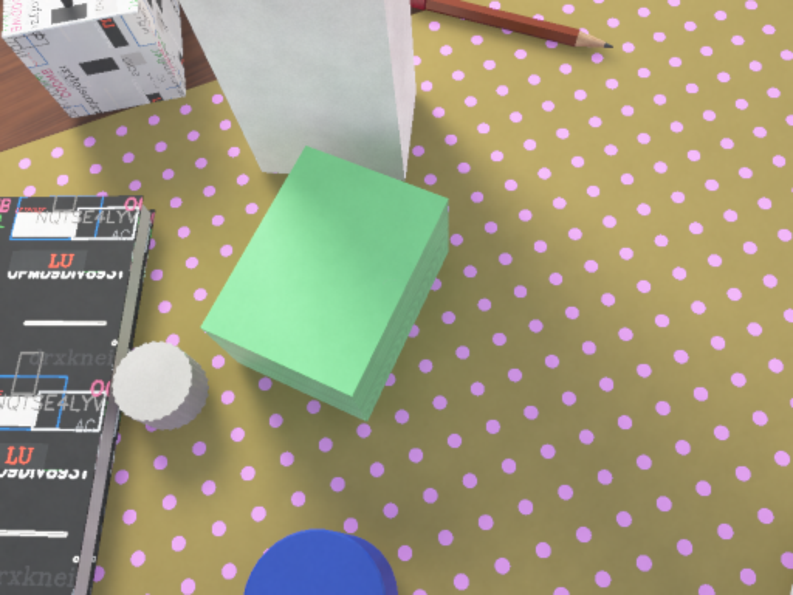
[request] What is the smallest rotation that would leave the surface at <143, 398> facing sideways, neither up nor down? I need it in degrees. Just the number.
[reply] 90
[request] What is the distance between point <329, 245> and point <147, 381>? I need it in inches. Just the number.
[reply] 3.5
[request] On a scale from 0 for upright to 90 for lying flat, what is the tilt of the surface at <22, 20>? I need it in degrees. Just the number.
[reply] 90
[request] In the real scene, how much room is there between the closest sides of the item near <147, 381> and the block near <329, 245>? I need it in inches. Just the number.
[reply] 0.5
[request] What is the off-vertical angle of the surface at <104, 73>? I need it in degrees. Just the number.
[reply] 0
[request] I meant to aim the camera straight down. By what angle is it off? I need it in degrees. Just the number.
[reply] 21
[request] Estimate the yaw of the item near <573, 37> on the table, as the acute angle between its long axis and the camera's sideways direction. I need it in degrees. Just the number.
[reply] 21
